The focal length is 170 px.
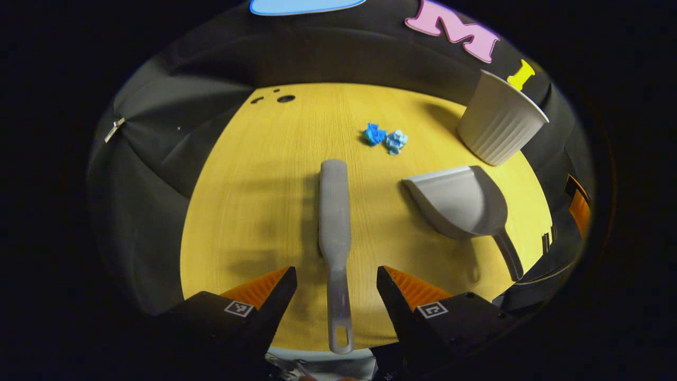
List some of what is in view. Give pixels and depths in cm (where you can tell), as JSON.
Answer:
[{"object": "yellow desktop", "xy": [254, 201], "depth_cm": 22.5}, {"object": "grey small broom", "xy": [335, 211], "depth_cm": 18.3}, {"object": "dustpan", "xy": [460, 204], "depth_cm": 24.5}, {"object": "bin", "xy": [500, 123]}]

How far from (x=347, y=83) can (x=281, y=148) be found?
382 millimetres

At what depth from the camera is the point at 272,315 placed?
0.074 meters

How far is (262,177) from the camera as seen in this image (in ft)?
0.804

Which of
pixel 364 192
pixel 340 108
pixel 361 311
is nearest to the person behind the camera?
pixel 361 311

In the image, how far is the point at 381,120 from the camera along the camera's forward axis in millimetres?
350

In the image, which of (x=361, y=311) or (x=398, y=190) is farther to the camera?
(x=398, y=190)

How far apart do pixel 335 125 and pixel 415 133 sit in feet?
0.614

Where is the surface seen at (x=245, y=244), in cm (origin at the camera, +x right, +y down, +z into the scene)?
(-12.4, 7.5, 19.2)

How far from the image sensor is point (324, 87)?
42.0 centimetres

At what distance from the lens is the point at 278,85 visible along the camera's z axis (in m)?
0.422

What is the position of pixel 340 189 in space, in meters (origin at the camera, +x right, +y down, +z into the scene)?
(0.003, -0.006, 0.198)

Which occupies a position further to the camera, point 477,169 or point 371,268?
point 477,169

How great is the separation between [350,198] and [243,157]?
0.665 ft

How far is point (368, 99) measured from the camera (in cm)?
39.8

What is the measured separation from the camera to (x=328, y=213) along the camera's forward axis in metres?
0.182

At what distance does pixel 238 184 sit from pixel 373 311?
0.929 ft

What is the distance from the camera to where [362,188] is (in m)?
0.254
